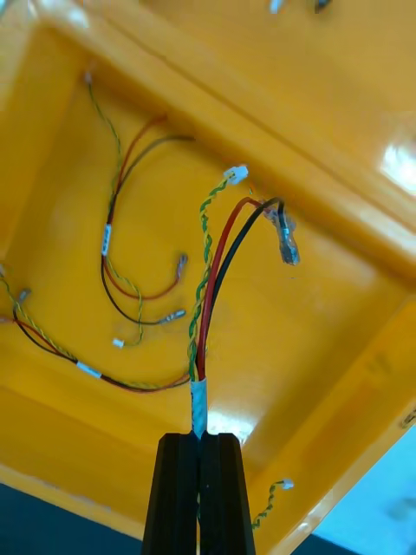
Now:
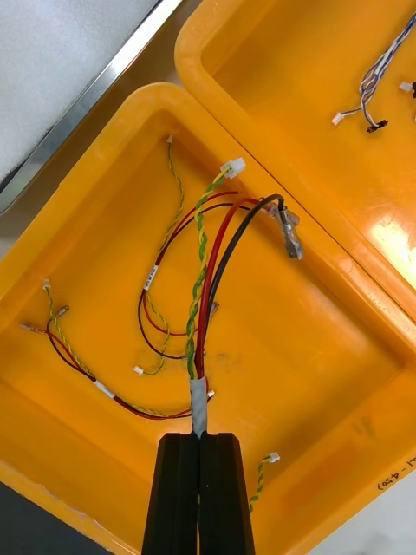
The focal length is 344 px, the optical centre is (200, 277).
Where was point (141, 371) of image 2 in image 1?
[122, 343]
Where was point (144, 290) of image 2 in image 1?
[103, 256]
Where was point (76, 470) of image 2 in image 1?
[75, 456]
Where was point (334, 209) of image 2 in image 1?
[279, 105]
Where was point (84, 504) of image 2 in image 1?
[86, 489]
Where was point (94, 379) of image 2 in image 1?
[75, 361]
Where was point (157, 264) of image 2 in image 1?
[109, 223]
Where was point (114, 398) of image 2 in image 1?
[101, 377]
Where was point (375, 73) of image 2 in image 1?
out of view
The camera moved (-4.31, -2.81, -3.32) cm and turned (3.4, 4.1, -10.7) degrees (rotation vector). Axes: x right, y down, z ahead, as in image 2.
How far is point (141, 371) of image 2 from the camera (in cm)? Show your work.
Same point in image 1: (122, 343)
Lens distortion: small
With the camera's turn undone = (122, 343) rotated by (-3.4, -4.1, 10.7) degrees = (81, 347)
Parallax in x = 81 − 141 = -60 px
Pixels from centre = 81 − 200 = -119 px
Depth = (focal length × move right − pixels from centre × move ahead) ÷ parallax = (344 × (-4.31) − (-119) × (-3.32)) ÷ (-60) = (-1482.64 − 395.08) ÷ (-60) = -1877.72 ÷ (-60) = 31.3 cm
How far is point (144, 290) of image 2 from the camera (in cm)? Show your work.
Same point in image 1: (103, 256)
Lens distortion: small
With the camera's turn undone = (103, 256) rotated by (-3.4, -4.1, 10.7) degrees = (80, 256)
Parallax in x = 80 − 144 = -64 px
Pixels from centre = 80 − 200 = -120 px
Depth = (focal length × move right − pixels from centre × move ahead) ÷ parallax = (344 × (-4.31) − (-120) × (-3.32)) ÷ (-64) = (-1482.64 − 398.4) ÷ (-64) = -1881.04 ÷ (-64) = 29.4 cm
